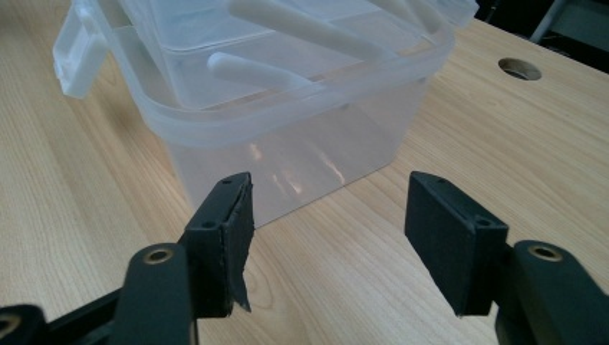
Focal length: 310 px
- Which is the more distant of pixel (316,236) and pixel (479,109)?
a. pixel (316,236) b. pixel (479,109)
- b
- If I'm looking through this camera, how far away is pixel (378,132)?
a. 21.4 centimeters b. 38.7 centimeters c. 69.9 centimeters d. 11.8 centimeters
- a
- Report the depth value at pixel (275,249).
a. 35.2 centimeters b. 20.2 centimeters
- b
- Could you estimate how far pixel (513,293) is from the camera?
a. 1.6 centimeters b. 3.2 centimeters c. 13.6 centimeters d. 6.6 centimeters
- d
